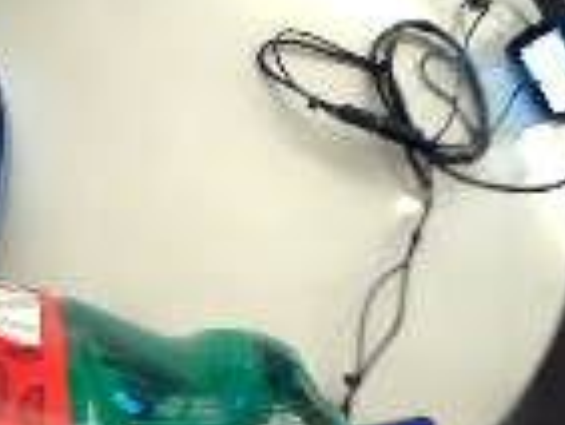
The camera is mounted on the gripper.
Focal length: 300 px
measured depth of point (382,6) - 11.9 inches.
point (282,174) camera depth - 9.6 inches.
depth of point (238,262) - 8.9 inches.
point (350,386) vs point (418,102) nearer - Point (350,386).
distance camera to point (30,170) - 7.4 inches.
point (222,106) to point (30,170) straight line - 6.4 inches.
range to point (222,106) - 9.4 inches.
